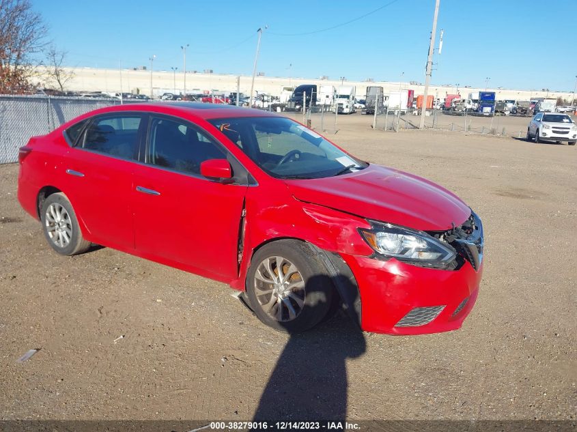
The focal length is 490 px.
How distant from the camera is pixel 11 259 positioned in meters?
5.11

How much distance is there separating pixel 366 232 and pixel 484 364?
1263 millimetres

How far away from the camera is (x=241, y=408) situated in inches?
113

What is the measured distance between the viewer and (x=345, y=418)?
9.30 ft

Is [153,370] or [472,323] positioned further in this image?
[472,323]

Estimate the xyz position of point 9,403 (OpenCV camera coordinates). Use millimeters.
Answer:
(-1625, 1096, 2865)

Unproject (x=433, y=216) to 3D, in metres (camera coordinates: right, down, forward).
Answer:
(1.06, 0.00, 3.59)

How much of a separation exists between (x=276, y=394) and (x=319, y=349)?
627 millimetres

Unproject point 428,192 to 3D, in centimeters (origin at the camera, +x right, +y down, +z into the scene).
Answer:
(118, -20, 413)

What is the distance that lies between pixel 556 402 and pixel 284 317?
185 centimetres

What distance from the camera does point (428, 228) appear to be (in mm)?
3395

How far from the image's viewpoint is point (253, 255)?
3768 millimetres

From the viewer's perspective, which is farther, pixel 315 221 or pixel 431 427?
pixel 315 221

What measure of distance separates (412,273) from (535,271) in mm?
2818

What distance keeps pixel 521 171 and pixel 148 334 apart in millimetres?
12144

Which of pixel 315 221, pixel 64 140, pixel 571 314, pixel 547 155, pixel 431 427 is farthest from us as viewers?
pixel 547 155

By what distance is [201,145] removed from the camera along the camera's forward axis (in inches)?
163

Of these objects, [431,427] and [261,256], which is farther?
[261,256]

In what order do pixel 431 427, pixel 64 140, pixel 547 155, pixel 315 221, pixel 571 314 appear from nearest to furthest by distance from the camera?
pixel 431 427
pixel 315 221
pixel 571 314
pixel 64 140
pixel 547 155

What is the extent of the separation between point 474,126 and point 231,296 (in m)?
40.0

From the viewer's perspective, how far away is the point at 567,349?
12.0ft

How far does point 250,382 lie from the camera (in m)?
3.14

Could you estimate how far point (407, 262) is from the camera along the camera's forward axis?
328 centimetres
